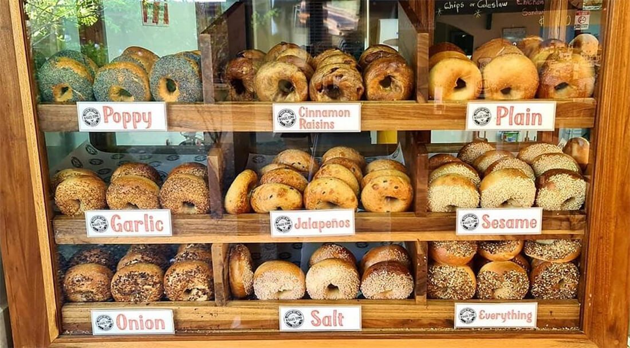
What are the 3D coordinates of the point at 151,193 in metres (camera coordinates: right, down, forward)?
(-0.41, 0.05, 1.34)

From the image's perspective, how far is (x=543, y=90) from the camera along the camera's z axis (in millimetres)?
1257

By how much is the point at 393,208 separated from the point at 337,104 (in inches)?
12.2

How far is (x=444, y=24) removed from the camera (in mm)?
1443

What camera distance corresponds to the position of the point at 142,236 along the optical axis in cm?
130

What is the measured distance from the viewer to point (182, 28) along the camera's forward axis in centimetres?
142

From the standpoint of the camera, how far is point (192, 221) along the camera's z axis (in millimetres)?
1291

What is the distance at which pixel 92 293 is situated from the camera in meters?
1.38

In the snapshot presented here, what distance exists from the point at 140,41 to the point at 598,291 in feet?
4.31

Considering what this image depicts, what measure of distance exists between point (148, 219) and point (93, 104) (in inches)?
11.6

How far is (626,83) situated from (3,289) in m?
1.59

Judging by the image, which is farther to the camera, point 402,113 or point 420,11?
point 420,11

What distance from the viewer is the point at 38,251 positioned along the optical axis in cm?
129

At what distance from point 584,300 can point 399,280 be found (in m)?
0.45

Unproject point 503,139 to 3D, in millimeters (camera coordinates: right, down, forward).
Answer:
(523, -94, 1482)

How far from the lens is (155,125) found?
1.21 meters

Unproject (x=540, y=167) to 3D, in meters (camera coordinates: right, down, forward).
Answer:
(0.57, -0.02, 1.36)

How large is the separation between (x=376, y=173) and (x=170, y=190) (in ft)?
1.69

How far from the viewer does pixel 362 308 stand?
1.34m
